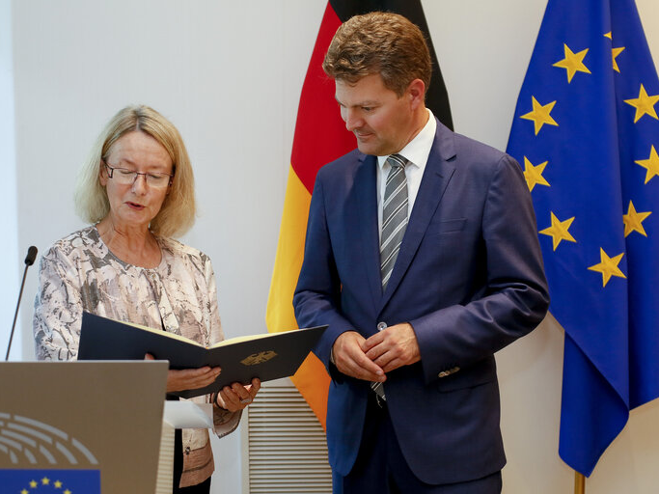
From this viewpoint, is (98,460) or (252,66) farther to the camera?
(252,66)

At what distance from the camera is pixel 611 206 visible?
2.53 meters

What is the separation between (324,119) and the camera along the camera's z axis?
257 cm

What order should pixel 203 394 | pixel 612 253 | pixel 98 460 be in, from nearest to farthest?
pixel 98 460 → pixel 203 394 → pixel 612 253

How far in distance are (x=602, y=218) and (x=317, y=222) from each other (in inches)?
48.5

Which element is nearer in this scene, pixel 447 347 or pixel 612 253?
pixel 447 347

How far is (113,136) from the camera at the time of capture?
5.82 ft

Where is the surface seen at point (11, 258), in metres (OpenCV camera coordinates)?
(-1.31, 0.05, 2.77)

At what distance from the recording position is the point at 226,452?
2843 mm

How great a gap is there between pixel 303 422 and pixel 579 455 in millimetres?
1091

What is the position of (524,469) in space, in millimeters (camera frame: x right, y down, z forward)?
(838, 956, 2934)

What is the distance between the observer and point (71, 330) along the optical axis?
1555 mm

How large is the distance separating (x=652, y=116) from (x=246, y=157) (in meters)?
1.60

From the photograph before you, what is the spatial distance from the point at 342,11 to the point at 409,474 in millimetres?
1694

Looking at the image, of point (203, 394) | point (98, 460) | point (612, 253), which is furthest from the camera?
point (612, 253)

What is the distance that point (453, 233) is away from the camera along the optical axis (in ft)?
5.57

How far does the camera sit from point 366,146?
5.87 ft

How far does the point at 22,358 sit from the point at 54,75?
1173mm

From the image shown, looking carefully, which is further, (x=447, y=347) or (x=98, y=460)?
(x=447, y=347)

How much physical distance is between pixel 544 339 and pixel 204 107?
67.7 inches

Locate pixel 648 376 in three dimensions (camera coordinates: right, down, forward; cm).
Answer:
(121, 49, 260)

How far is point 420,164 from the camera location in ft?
5.93

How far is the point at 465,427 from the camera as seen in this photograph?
65.7 inches
